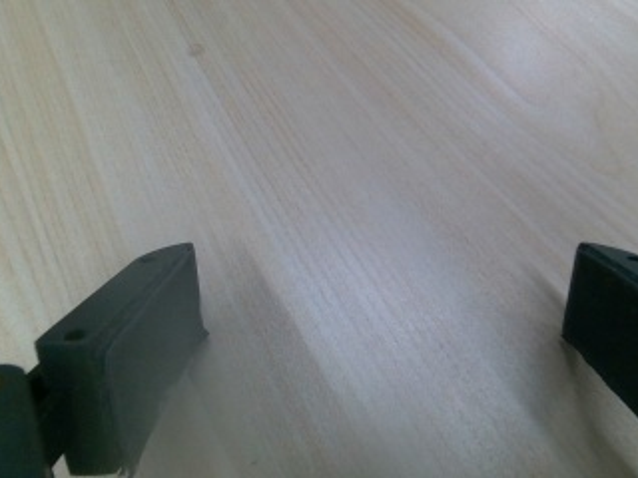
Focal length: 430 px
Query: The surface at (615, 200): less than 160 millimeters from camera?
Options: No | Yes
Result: Yes
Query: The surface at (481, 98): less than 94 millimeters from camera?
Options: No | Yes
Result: No
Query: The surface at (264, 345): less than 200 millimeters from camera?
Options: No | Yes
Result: Yes
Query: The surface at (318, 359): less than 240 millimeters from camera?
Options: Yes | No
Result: Yes
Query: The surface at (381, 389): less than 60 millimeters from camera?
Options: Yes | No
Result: No
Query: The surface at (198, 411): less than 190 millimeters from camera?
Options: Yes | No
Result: Yes
